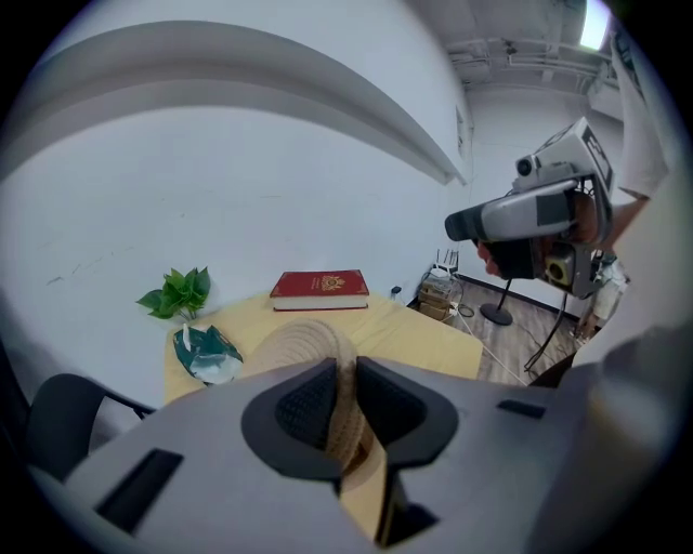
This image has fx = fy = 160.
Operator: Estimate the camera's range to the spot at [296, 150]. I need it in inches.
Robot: Approx. 18.0 in.
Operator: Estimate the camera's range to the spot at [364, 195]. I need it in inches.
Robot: Approx. 29.3 in.
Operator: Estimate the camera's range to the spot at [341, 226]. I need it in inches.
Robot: Approx. 27.8 in.
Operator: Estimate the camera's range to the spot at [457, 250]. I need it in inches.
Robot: Approx. 72.9 in.
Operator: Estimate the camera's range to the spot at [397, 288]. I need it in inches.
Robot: Approx. 50.2 in.
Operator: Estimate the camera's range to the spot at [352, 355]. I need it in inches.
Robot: Approx. 4.4 in.
